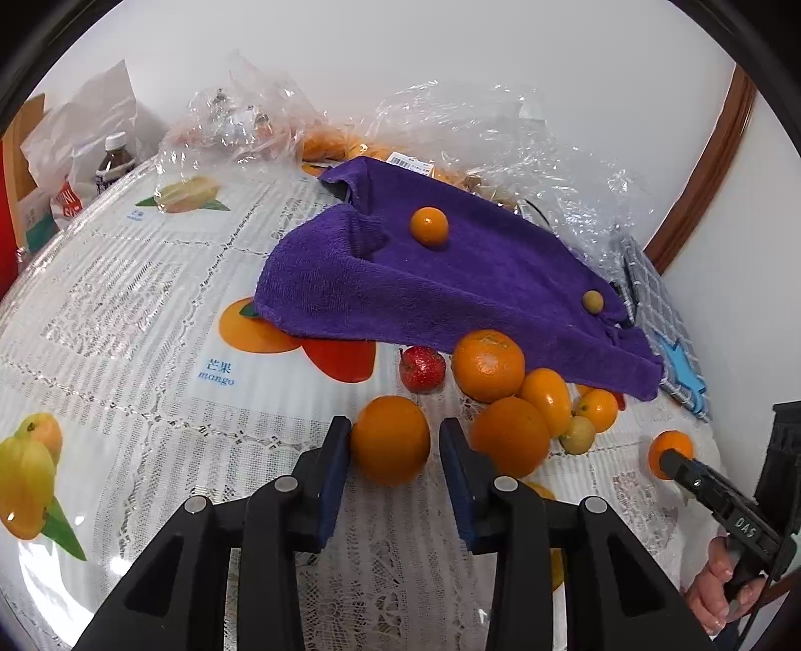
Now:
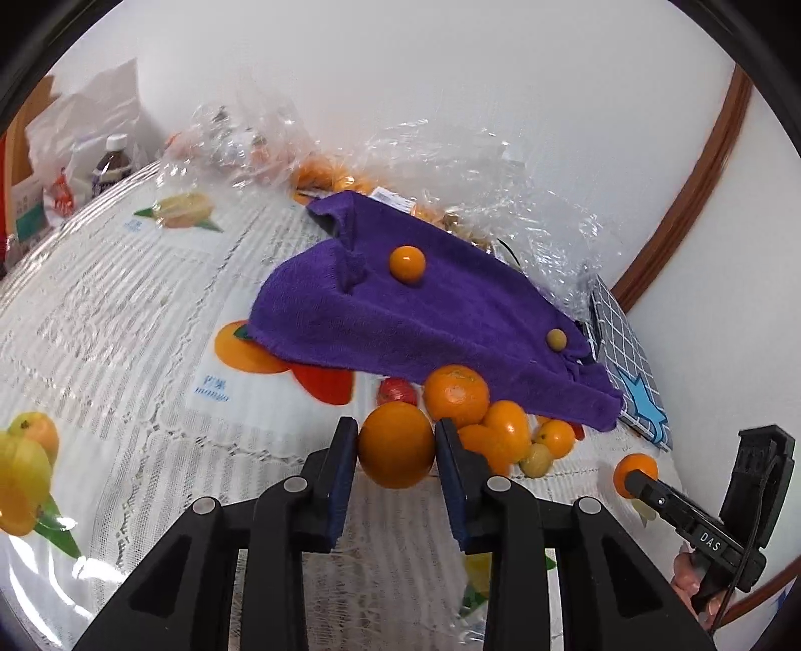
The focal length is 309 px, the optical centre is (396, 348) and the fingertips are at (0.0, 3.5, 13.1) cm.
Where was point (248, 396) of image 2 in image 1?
[255, 379]
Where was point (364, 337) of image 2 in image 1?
[382, 304]
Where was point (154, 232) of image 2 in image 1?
[156, 219]
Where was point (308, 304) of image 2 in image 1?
[317, 272]
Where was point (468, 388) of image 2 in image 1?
[501, 355]
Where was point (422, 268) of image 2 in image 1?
[445, 230]
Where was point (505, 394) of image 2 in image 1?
[543, 362]
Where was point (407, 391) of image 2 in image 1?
[432, 361]
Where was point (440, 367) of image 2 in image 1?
[470, 333]
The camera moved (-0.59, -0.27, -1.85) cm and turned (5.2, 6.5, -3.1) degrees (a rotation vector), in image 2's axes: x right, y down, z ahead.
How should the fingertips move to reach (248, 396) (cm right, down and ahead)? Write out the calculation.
Same point in image 1: (255, 379)
Lens distortion: small
Without the rotation = (255, 379) rotated by (-5.2, -6.5, 3.1) degrees = (206, 401)
Parallax in x = 206 - 248 = -42 px
Pixels from centre = 206 - 396 = -190 px
Depth = (focal length * move right - pixels from centre * move ahead) / parallax = (309 * (-0.59) - (-190) * (-1.85)) / (-42) = (-182.31 - 351.5) / (-42) = -533.81 / (-42) = 12.7 cm
Right of the camera ≈ -6.7 cm
Down from the camera ≈ 2.2 cm
From the fingertips = (right, down, depth) - fingertips = (-6.7, 2.2, 12.7) - (0.0, 3.5, 13.1) = (-6.7, -1.3, -0.4) cm
Would the fingertips close on that exact spot? no
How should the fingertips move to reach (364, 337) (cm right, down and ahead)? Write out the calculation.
Same point in image 1: (382, 304)
Lens distortion: small
Without the rotation = (382, 304) rotated by (-5.2, -6.5, 3.1) degrees = (348, 330)
Parallax in x = 348 - 364 = -16 px
Pixels from centre = 348 - 396 = -48 px
Depth = (focal length * move right - pixels from centre * move ahead) / parallax = (309 * (-0.59) - (-48) * (-1.85)) / (-16) = (-182.31 - 88.8) / (-16) = -271.11 / (-16) = 16.9 cm
Right of the camera = (x - centre x) * depth / focal length = (364 - 396) * 16.9 / 309 = -1.8 cm
Down from the camera = (y - centre y) * depth / focal length = (337 - 348) * 16.9 / 309 = -0.6 cm
From the fingertips = (right, down, depth) - fingertips = (-1.8, -0.6, 16.9) - (0.0, 3.5, 13.1) = (-1.8, -4.1, 3.8) cm
Would the fingertips close on that exact spot? no
